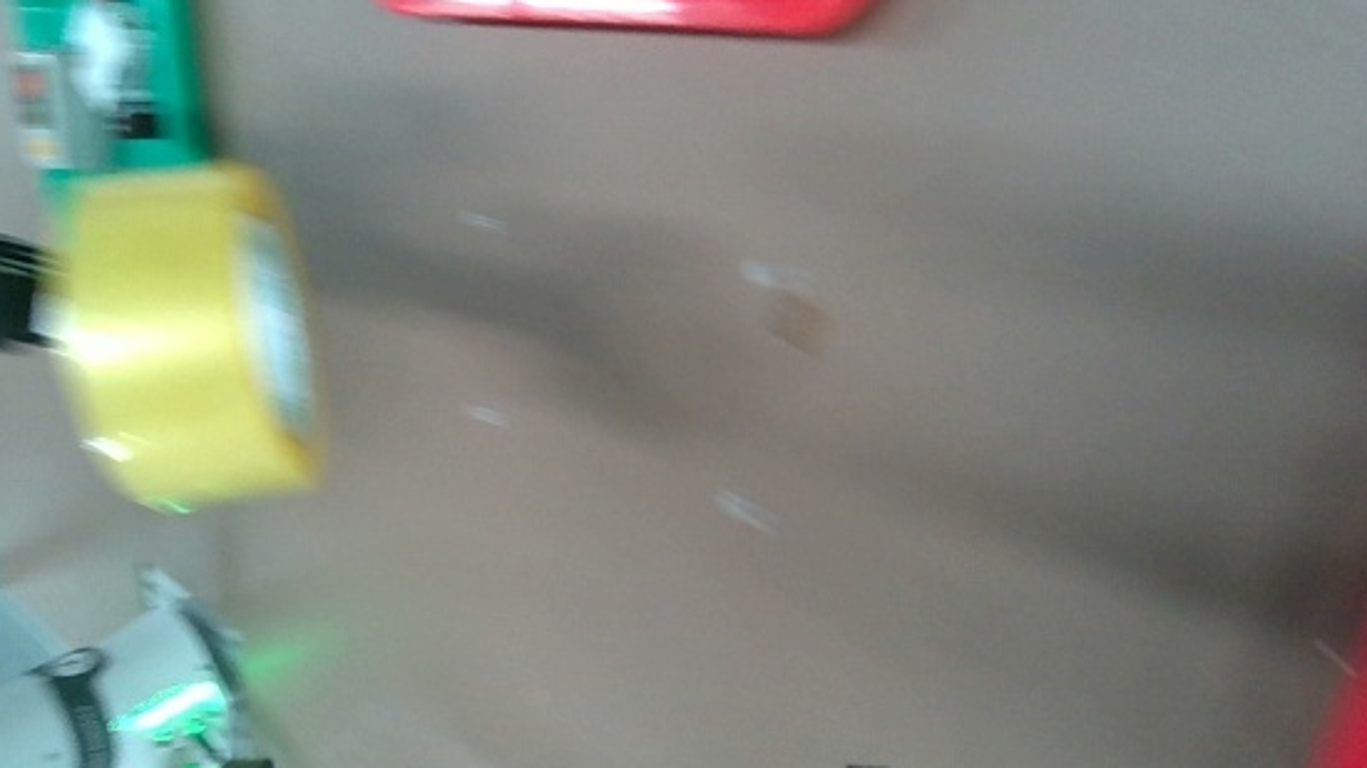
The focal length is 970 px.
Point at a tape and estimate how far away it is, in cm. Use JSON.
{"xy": [175, 321], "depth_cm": 33.8}
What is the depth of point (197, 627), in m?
1.030
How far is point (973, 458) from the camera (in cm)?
44.2
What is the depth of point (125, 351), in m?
0.335
